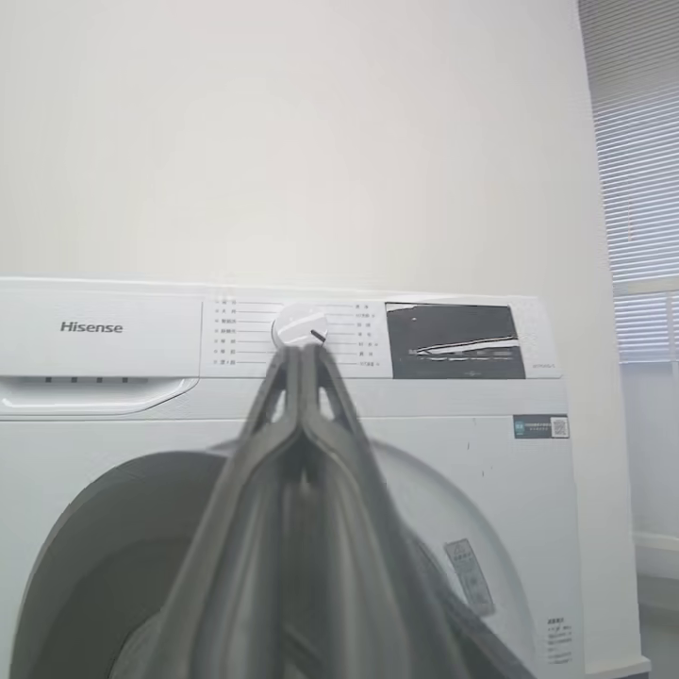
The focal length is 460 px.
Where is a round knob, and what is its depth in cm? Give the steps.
Position in the image: (299, 326)
Opposite edges: (273, 325), (327, 325)
Size in the image = 327 − 273 = 54 px
Physical size ≈ 5.7 cm
Depth = focal length × physical size ÷ size in the image = 460 × 5.7 ÷ 54 = 48.6 cm
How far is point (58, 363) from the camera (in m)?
0.413
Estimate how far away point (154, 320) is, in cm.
44.3
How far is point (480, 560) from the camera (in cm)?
48.3
